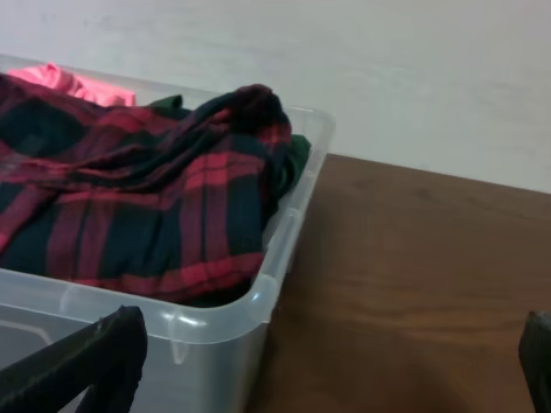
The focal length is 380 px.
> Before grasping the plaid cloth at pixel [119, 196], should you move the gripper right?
No
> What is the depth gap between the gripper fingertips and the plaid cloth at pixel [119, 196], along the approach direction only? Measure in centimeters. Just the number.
13.7
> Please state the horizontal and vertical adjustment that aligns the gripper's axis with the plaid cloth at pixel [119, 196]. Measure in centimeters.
left 13.1 and down 2.1
